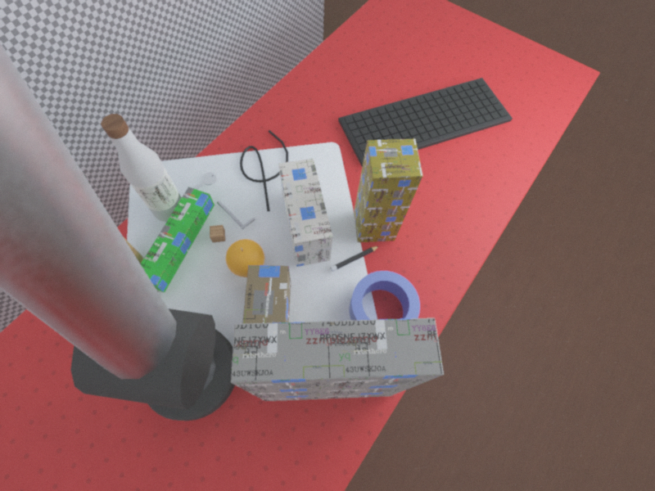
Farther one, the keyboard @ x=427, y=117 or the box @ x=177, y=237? The keyboard
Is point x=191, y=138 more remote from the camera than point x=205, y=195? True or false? True
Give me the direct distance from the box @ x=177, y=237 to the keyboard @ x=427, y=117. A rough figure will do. 57 cm
